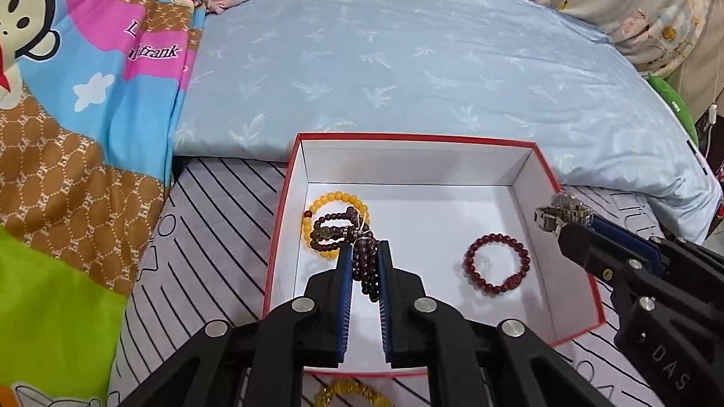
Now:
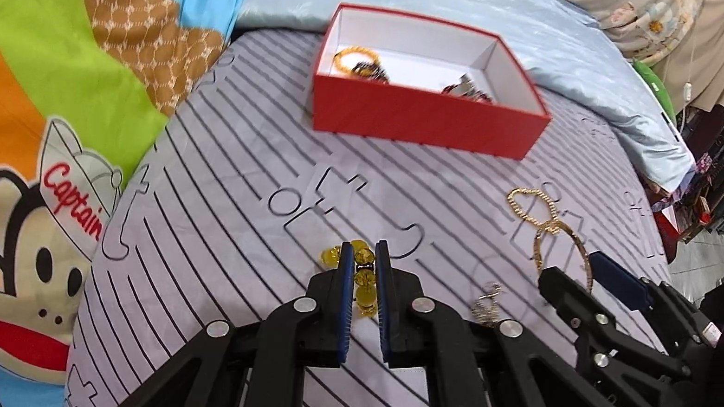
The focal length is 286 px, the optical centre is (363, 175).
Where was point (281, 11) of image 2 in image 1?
[224, 139]
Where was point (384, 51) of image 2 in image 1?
[373, 190]
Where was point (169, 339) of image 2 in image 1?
out of view
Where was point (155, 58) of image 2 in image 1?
[90, 222]
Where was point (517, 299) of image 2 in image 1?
out of view
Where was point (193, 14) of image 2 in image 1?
[121, 150]
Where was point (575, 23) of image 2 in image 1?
[587, 45]
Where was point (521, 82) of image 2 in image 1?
hidden
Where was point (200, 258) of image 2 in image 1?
out of view
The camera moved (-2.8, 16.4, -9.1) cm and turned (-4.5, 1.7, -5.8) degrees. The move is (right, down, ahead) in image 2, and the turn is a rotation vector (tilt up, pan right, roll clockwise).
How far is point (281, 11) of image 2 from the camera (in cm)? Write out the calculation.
In image 1: (224, 139)
Lens distortion: too large to triangulate
Depth by eye ≈ 35.4 cm
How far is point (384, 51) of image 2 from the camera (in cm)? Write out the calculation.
In image 1: (373, 190)
Lens distortion: too large to triangulate
Depth by eye ≈ 37.3 cm
